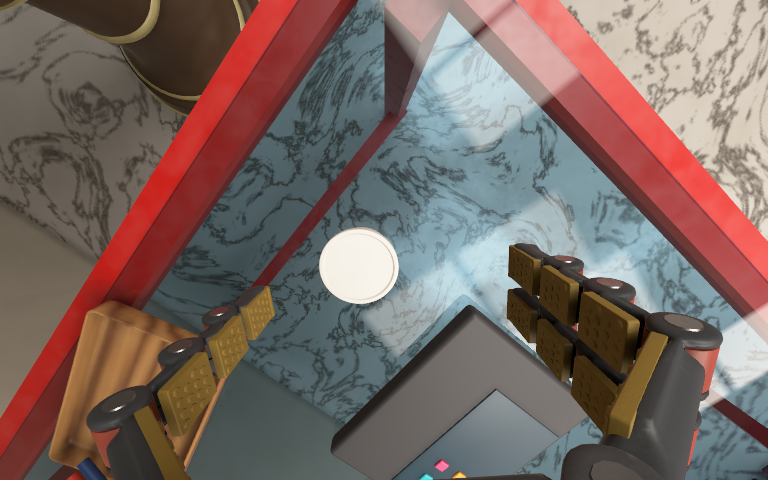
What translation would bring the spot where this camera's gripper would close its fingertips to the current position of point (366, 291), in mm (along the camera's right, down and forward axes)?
(-25, 38, 214)

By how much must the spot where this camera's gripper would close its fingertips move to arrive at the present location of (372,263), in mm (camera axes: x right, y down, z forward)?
(-17, 1, 203)

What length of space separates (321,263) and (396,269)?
3.71 inches

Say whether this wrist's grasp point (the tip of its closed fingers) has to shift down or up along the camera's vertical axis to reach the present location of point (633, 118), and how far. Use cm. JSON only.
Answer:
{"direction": "up", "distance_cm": 18.1}

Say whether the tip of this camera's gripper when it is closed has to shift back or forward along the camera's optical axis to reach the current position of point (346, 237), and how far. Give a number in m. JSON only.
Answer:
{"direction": "forward", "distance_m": 0.194}

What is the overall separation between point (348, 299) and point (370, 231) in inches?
3.76

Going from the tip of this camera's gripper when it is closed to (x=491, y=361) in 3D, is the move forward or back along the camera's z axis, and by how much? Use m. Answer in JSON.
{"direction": "forward", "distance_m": 0.252}

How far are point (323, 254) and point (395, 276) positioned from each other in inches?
3.71

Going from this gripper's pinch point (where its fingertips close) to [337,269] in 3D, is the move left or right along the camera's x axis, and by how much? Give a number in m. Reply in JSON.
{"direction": "left", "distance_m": 0.062}

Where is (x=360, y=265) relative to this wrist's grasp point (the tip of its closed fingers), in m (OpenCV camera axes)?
(-0.032, 0.004, 0.204)

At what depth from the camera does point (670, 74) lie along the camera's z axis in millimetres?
1203

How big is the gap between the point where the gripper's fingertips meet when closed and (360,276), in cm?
21.1

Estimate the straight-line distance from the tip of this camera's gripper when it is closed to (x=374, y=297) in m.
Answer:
0.220

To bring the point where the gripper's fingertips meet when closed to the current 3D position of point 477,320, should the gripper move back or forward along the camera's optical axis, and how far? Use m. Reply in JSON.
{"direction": "forward", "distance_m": 0.235}

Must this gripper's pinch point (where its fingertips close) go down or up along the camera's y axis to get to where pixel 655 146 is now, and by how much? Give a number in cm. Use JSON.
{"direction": "up", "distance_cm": 14.9}

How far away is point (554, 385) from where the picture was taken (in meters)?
0.430

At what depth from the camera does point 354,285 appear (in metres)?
0.378

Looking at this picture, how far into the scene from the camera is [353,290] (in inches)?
14.95

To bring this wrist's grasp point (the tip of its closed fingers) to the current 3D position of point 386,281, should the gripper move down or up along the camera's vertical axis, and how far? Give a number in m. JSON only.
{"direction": "down", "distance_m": 0.025}

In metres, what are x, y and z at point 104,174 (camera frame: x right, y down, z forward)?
(-1.249, -0.293, 1.313)
